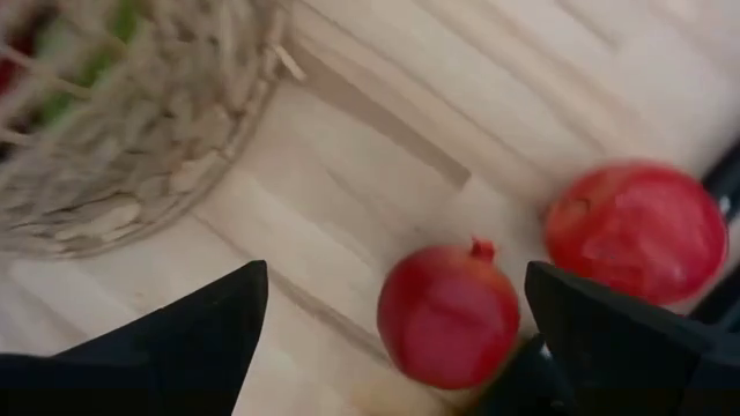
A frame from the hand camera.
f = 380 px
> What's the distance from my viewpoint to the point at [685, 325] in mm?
Approx. 67 mm
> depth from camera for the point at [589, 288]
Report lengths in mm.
Approx. 85 mm
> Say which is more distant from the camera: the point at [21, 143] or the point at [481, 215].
The point at [481, 215]
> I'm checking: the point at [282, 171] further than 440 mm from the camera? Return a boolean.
False
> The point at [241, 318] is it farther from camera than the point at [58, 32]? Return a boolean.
False
